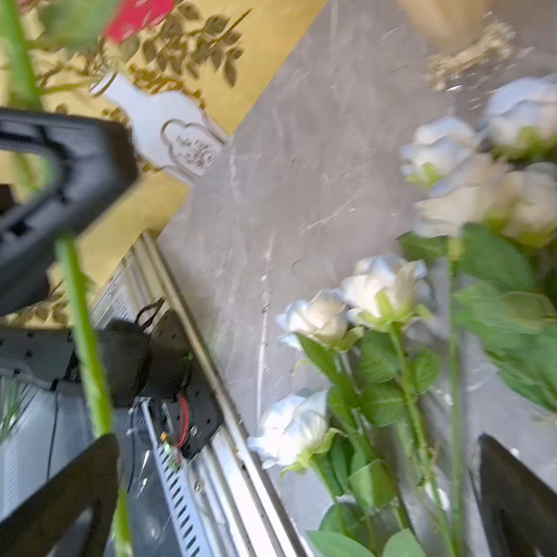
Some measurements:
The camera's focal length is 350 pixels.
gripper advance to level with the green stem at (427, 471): 10.6 centimetres.
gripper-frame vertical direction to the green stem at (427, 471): Down.
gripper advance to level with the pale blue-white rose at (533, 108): 24.0 centimetres.
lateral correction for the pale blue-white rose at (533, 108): Right.
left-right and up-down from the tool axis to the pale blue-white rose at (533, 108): Right 19.2 centimetres; up 5.7 centimetres.
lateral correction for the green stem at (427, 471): Right.
